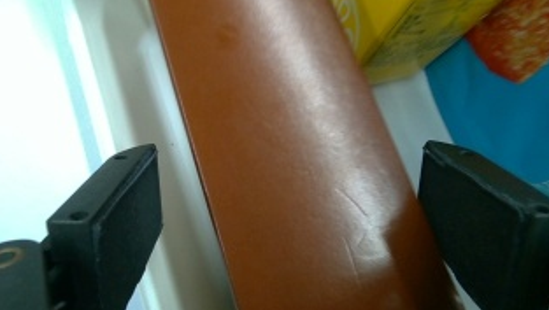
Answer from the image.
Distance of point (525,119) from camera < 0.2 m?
Yes.
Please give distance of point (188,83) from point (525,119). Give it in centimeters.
Close to 11.1 cm.
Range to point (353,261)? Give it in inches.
Approximately 3.1 in.
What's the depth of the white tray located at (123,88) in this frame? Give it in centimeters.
Estimated at 14.5 cm.
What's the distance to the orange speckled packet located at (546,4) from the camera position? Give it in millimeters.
The orange speckled packet located at (546,4) sits about 110 mm away.
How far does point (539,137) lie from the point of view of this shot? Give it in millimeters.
That's 127 mm.
